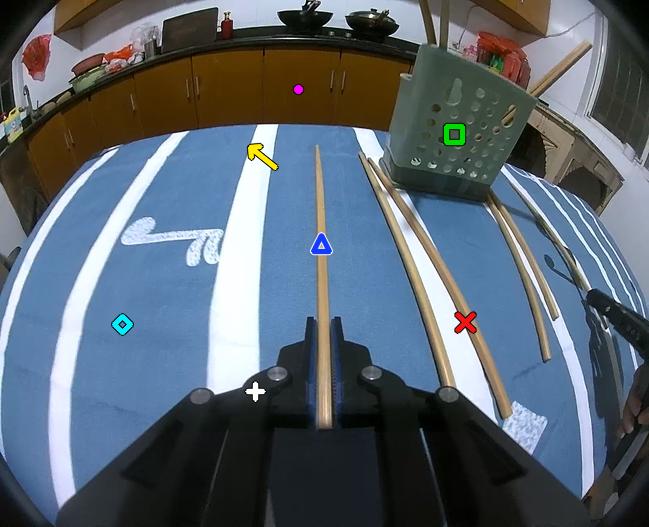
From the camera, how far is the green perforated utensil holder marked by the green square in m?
approximately 0.181 m
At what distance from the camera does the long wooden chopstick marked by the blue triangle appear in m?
approximately 0.174 m
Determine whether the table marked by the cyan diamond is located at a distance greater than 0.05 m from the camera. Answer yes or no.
yes
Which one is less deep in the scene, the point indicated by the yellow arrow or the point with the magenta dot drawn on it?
the point indicated by the yellow arrow
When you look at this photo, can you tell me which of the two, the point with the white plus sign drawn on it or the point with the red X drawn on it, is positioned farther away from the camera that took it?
the point with the red X drawn on it
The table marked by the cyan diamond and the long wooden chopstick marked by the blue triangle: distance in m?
approximately 0.149 m
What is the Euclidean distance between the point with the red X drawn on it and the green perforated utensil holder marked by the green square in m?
approximately 0.163 m
